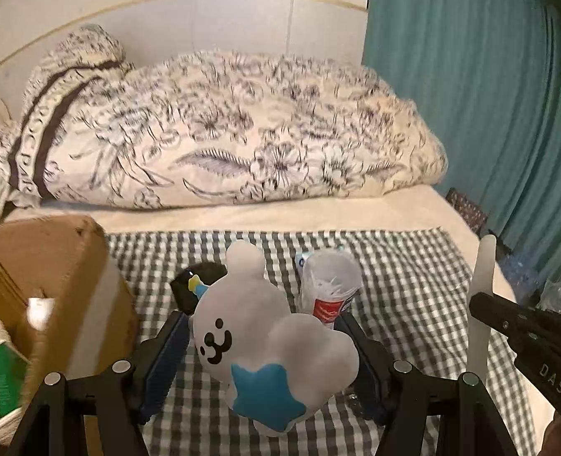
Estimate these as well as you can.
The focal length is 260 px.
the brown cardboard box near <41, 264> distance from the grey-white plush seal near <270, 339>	29.2 centimeters.
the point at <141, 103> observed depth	38.6 centimeters.
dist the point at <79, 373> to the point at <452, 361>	39.3 centimeters.
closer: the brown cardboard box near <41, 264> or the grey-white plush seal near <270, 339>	The grey-white plush seal.
